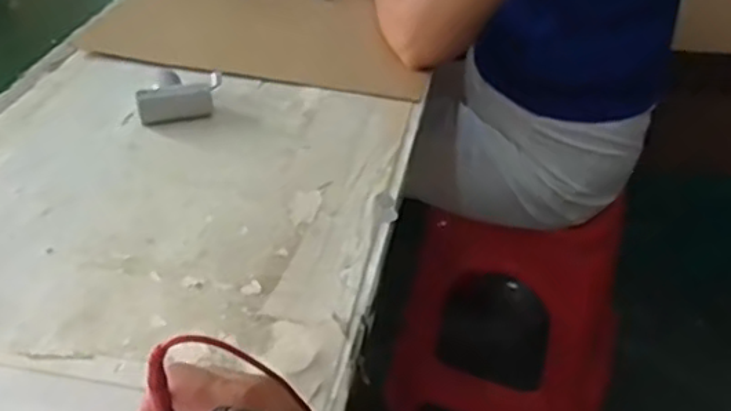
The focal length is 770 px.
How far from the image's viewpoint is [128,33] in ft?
3.25

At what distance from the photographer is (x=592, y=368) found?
1330mm

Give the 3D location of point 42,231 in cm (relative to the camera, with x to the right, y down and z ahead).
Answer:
(-27.3, 2.2, 65.1)

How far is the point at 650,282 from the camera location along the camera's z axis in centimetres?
162.5

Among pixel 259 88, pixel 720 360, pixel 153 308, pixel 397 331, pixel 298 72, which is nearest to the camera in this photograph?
pixel 153 308

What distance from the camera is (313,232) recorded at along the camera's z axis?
657 millimetres

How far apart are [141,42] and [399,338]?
660 millimetres

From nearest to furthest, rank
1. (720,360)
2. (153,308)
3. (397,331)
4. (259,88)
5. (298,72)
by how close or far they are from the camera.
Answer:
(153,308) < (259,88) < (298,72) < (397,331) < (720,360)

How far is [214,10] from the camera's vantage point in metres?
1.05

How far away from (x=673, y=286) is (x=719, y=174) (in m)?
0.28

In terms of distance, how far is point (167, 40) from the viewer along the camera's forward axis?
1.01 metres

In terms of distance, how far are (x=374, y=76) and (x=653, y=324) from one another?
0.99 meters

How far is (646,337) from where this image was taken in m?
1.58

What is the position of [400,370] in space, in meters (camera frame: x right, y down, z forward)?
(0.062, 0.289, 1.353)

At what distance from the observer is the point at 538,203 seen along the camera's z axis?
106.2 cm

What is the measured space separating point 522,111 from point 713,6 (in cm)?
65.0

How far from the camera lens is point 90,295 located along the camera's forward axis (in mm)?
591

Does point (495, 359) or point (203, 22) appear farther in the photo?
point (495, 359)

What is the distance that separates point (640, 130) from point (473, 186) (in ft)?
0.79

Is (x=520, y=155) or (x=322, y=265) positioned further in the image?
(x=520, y=155)

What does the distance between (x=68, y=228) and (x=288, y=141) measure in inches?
8.87

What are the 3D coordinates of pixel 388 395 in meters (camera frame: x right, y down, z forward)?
(0.040, 0.337, 1.374)

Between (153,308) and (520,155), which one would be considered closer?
(153,308)
